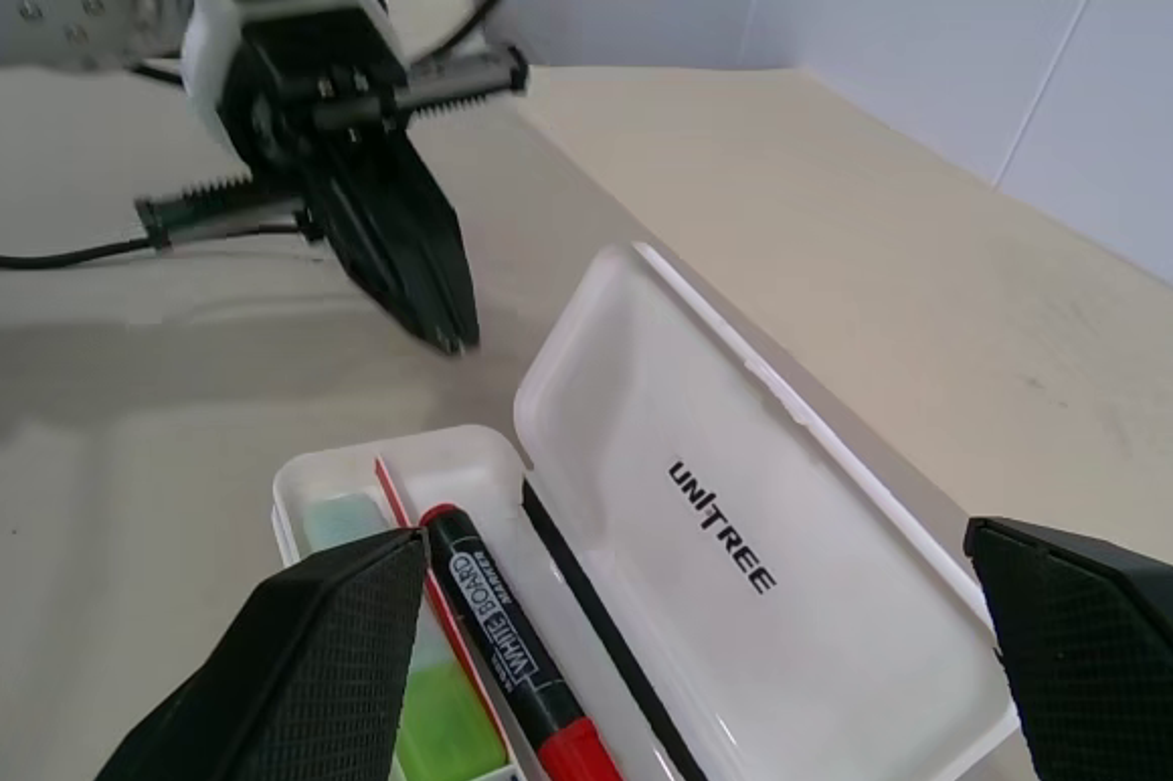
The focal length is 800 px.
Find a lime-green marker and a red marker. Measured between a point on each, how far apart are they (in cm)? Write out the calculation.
Lime-green marker: pixel (449, 725), depth ~ 20.6 cm
Red marker: pixel (522, 678), depth ~ 22.4 cm
Difference in the image plane ~ 1.8 cm
Depth difference = 22.4 - 20.6 = 1.8 cm
Distance = sqrt(difference in the image plane**2 + depth difference**2) = sqrt(1.8**2 + 1.8**2) = 2.5 cm
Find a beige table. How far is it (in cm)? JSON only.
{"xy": [1052, 306], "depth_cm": 50.2}
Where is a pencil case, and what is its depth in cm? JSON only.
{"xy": [668, 668], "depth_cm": 23.5}
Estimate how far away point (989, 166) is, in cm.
64.7
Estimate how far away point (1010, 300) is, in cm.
49.8
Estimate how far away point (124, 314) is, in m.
0.326
